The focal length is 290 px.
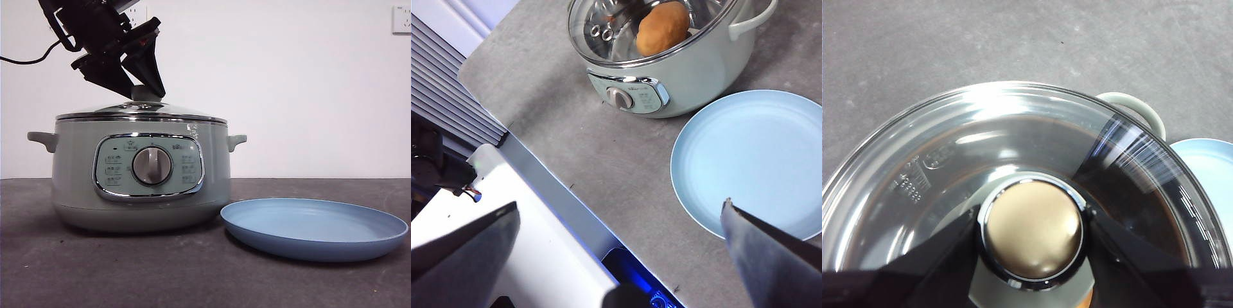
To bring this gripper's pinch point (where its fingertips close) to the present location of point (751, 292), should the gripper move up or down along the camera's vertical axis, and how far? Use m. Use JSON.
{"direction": "down", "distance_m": 0.027}

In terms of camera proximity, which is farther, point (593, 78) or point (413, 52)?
point (413, 52)

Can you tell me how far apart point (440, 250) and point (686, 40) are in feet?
1.000

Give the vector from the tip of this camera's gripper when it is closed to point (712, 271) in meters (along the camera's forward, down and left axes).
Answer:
(0.200, 0.110, -0.104)

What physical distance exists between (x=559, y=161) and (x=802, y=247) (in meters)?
0.437

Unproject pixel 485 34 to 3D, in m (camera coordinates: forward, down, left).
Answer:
(1.398, -0.572, 0.652)

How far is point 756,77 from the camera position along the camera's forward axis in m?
0.418

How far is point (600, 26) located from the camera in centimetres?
45.5

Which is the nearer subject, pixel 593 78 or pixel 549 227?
pixel 593 78

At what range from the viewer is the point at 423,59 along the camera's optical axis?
127.4cm

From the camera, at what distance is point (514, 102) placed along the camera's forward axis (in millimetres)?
614

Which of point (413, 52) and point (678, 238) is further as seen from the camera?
point (413, 52)

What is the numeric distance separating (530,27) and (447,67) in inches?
34.65

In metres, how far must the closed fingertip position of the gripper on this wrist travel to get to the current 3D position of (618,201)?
0.289

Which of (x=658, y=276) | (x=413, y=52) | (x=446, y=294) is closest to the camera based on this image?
(x=446, y=294)

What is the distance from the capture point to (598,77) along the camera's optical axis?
0.381 m

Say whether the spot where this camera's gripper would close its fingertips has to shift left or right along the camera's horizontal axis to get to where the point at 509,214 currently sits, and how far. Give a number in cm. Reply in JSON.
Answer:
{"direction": "left", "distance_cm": 4.5}

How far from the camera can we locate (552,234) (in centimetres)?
43.4

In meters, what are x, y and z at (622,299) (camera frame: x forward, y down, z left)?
(0.100, 0.050, 0.000)

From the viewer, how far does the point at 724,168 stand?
1.225ft

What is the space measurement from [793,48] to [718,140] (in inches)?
6.98

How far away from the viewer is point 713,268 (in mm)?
334

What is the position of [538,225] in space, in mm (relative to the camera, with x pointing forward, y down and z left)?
(451, 113, 128)

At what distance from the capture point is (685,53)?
12.78 inches

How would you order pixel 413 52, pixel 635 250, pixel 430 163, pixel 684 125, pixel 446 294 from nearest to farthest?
1. pixel 446 294
2. pixel 635 250
3. pixel 684 125
4. pixel 430 163
5. pixel 413 52

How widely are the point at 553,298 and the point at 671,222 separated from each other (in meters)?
0.191

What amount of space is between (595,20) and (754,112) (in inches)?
10.60
